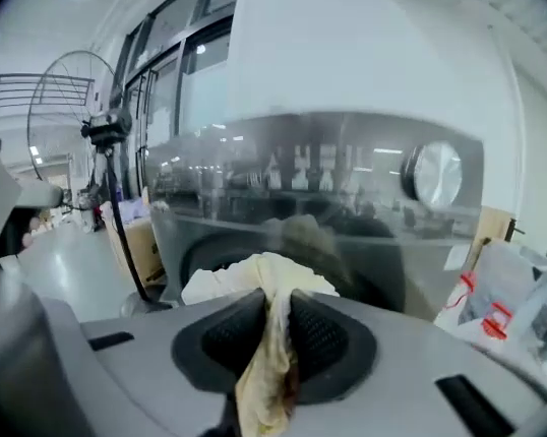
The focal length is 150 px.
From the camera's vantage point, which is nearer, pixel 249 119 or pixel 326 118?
pixel 326 118

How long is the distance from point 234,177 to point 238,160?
0.023 meters

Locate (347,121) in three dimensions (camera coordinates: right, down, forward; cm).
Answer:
(7.7, -10.3, 13.6)

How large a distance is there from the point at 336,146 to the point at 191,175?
21.4 cm

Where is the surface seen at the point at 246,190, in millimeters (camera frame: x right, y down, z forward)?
(-35, -36, 196)

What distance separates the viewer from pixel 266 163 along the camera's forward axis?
0.574ft

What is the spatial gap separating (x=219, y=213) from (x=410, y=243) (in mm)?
261

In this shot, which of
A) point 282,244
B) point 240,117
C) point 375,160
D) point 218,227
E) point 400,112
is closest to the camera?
point 375,160

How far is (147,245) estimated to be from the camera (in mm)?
950

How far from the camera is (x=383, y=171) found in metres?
0.137

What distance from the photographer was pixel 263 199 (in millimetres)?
190

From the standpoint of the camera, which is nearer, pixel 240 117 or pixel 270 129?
pixel 270 129

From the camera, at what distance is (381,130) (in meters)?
0.127

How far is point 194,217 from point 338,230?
0.225m

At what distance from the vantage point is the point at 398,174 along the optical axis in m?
0.132

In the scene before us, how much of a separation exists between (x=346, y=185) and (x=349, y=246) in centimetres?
7.2

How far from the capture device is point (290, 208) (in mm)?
180

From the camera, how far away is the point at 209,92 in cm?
126.0

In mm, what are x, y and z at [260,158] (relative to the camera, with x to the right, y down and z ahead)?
(-15, -72, 176)

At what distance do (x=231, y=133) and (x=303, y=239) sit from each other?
16.4cm

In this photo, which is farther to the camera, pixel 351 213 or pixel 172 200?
pixel 172 200

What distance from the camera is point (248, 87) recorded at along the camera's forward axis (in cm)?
83.2

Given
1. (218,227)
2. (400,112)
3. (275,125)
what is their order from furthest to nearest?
1. (400,112)
2. (218,227)
3. (275,125)
